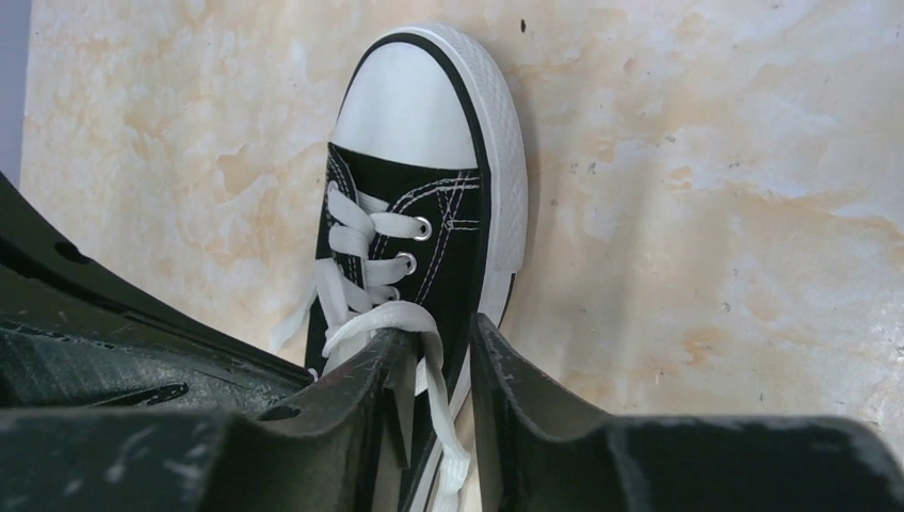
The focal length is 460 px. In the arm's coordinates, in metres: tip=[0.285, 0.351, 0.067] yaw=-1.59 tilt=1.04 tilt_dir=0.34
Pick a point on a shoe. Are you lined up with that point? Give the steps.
Shoe: pixel (422, 234)
Spot straight below the gripper: (439, 322)
Error right in the image ≈ -0.019 m
Error up in the image ≈ 0.032 m
Image right, in the arm's axes = (cos(yaw), sin(yaw)) = (cos(-1.59), sin(-1.59)) = (-0.019, -1.000)
Image up, in the arm's axes = (-sin(yaw), cos(yaw)) = (1.000, -0.019)
Move = error right × image right + error up × image up = -0.019 × (-0.019, -1.000) + 0.032 × (1.000, -0.019) = (0.032, 0.018) m
Target = tip + move = (0.285, 0.351) + (0.032, 0.018) = (0.317, 0.369) m
Length of the move = √(0.032² + 0.018²) = 0.037 m
Lined up (within 0.02 m)? 0.037 ≥ 0.02, so no
